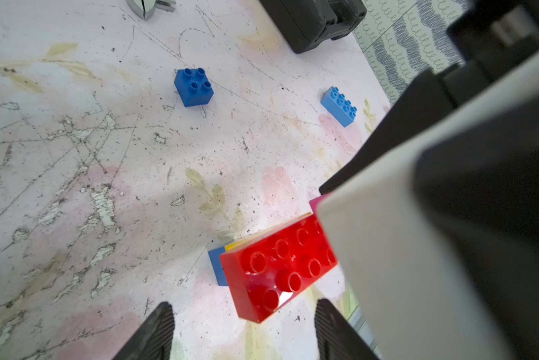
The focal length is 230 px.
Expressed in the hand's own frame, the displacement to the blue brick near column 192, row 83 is 2.2 inches to the left, 2.7 inches up and 7.9 inches forward.
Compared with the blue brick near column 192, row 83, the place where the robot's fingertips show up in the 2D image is lower.
